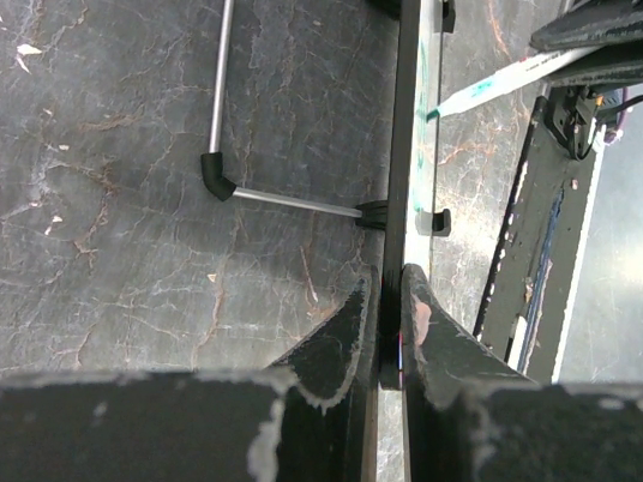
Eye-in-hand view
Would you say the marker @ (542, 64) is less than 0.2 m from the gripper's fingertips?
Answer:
Yes
